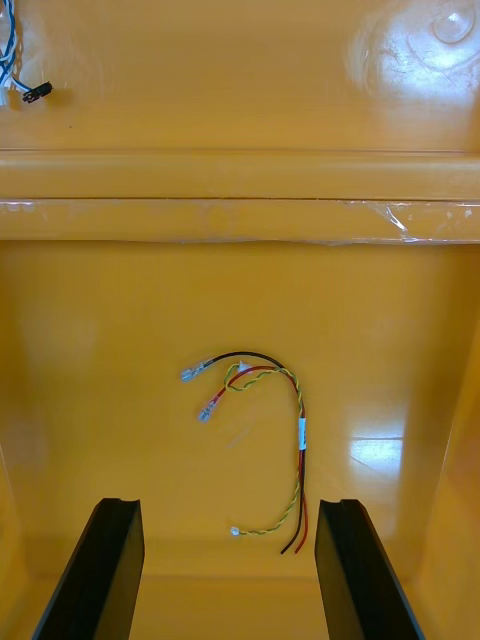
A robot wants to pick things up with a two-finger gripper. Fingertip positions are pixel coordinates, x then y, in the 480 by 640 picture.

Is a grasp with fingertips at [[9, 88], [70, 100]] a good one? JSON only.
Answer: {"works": false, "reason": "slips"}

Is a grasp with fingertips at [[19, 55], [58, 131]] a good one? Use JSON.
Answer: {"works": true}

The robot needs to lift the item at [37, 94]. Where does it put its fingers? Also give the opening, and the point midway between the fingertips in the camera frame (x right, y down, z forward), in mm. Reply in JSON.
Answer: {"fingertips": [[25, 61], [53, 126]], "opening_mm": 29, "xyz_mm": [-92, -108, 188]}

